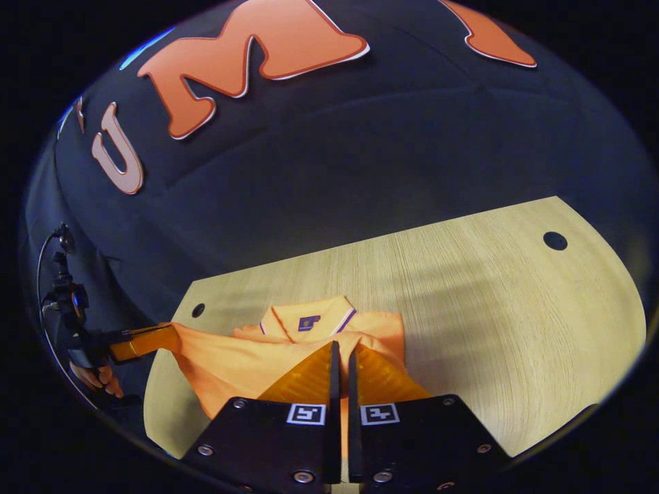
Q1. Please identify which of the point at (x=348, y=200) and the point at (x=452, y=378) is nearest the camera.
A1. The point at (x=452, y=378).

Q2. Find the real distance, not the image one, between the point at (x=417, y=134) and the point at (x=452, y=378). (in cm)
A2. 37.8 cm.

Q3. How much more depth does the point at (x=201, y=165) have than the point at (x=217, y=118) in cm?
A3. 7.3 cm.

